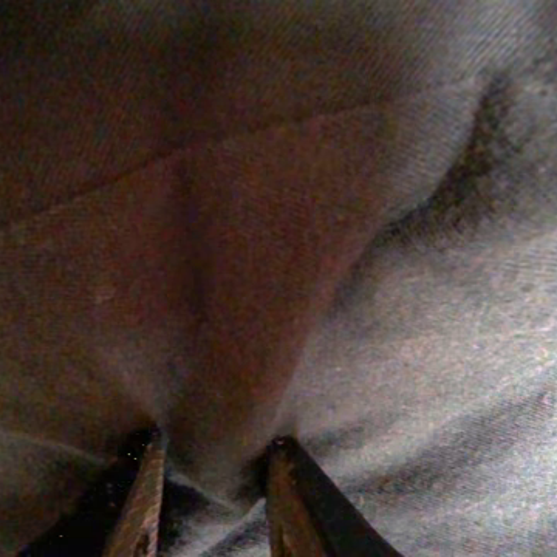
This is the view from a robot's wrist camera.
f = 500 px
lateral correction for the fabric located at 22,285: Left
